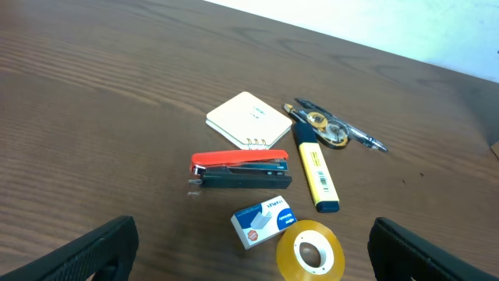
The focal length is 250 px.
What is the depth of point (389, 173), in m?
0.32
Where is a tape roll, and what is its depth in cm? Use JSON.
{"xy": [310, 251], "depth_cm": 21.8}
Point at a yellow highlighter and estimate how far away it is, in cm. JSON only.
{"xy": [315, 175], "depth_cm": 26.9}
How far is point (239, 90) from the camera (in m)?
0.36
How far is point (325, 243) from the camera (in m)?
0.22
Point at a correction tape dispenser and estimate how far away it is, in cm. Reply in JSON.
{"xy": [326, 129], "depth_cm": 32.9}
